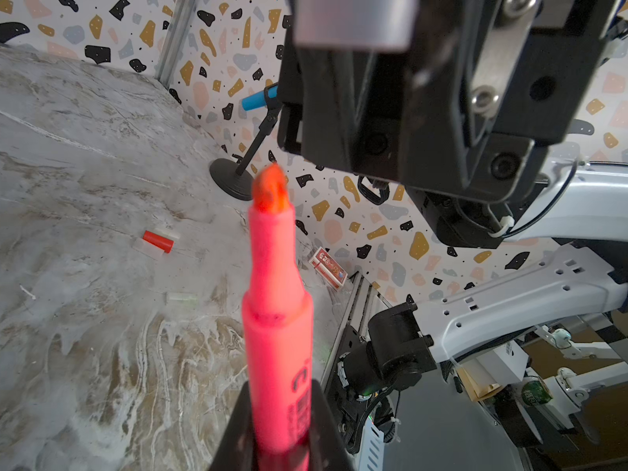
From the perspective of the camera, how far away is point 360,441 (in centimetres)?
36.1

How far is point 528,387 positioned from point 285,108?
3.140 ft

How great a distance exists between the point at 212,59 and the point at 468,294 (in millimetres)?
736

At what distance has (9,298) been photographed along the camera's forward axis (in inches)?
8.08

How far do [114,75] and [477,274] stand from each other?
0.898 m

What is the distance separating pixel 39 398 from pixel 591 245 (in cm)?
54.6

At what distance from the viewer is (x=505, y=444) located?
25.94 inches

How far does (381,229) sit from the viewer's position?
667 mm

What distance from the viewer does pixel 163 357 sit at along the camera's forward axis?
0.264 m

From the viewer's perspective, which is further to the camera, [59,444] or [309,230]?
[309,230]

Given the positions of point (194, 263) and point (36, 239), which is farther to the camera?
point (194, 263)

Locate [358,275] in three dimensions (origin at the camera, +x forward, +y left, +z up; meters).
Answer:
(0.700, -0.110, -0.100)

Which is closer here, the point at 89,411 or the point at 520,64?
the point at 520,64

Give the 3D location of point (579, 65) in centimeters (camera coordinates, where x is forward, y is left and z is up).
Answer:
(8.8, -7.7, 4.6)

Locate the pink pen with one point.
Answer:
(277, 326)

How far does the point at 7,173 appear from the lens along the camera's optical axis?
268mm

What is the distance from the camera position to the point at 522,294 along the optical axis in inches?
13.25

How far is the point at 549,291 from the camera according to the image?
327 mm
